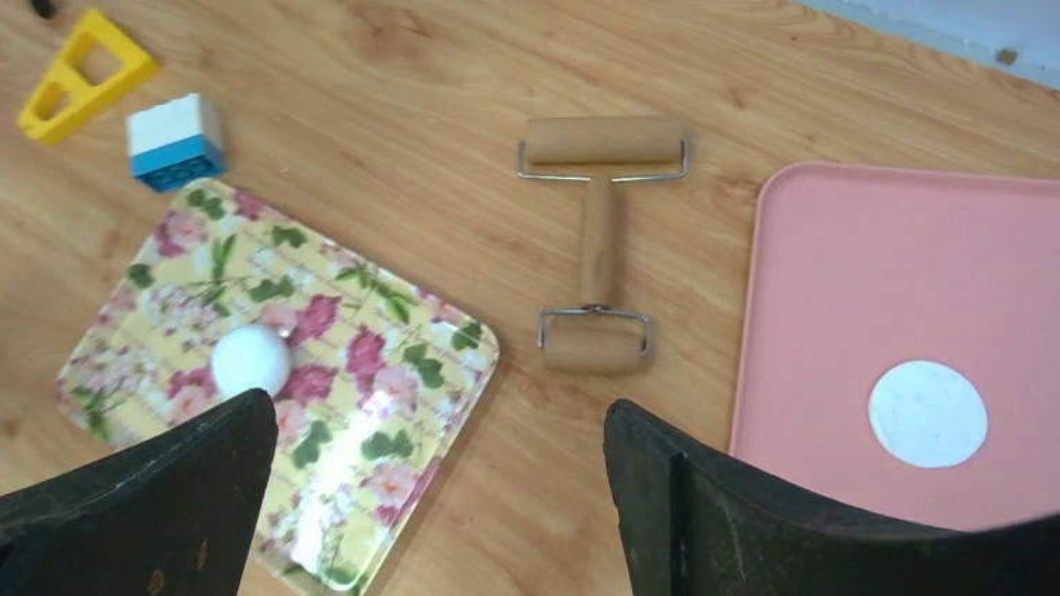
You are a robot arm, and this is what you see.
Query: If you tore the picture into two strips with a vertical tear separating the white dough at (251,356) from the roller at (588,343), which strip would the roller be on, the right or left strip?
Result: right
Query: If the image is rotated 180 degrees, which side of the white dough does the roller end up on: right or left?
Result: left
Query: If the yellow triangle swapped spots with whatever lies at the centre of the frame, would the yellow triangle head left or right?
Result: right
Query: Which of the white-and-blue block at (176,147) or the white dough would a wiper moving upward from the image's bottom border reach sooner?
Result: the white dough
Query: I want a half-size crop that includes the yellow triangle. Which half do I discard, right or left?
Result: right
